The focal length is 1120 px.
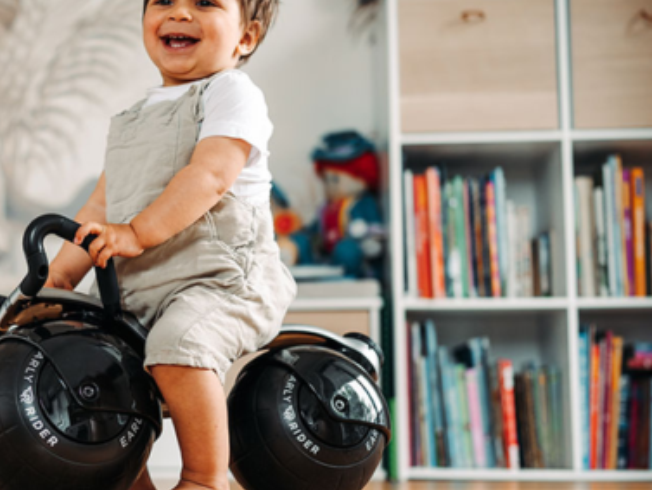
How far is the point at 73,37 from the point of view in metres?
2.98

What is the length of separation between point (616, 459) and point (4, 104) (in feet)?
5.86

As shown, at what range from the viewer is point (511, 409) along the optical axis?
2.48 metres

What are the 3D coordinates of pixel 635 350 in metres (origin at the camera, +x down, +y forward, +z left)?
(0.24, 2.49, -0.69)

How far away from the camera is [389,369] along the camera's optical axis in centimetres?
253

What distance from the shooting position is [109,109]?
2.95 m

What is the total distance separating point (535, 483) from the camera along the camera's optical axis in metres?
2.21

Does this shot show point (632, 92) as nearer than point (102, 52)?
Yes

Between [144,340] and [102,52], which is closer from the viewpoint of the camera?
[144,340]

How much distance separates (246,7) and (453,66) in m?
1.08

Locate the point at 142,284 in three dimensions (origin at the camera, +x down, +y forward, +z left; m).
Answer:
(0.05, 1.38, 0.22)

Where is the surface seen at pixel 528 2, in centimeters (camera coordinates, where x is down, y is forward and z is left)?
(-54, 251, -45)

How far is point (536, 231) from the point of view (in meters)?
2.76

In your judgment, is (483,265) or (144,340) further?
(483,265)

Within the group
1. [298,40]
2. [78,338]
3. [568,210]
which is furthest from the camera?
[298,40]

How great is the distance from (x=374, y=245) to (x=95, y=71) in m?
0.89

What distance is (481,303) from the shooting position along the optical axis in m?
2.47

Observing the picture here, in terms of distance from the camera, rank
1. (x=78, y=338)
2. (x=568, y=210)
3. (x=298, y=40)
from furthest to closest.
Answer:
(x=298, y=40), (x=568, y=210), (x=78, y=338)

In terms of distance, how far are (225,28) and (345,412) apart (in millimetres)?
534

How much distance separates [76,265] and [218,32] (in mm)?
363

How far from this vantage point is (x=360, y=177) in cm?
282

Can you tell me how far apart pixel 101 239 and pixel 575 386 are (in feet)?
4.68

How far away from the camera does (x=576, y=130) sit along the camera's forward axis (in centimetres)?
249
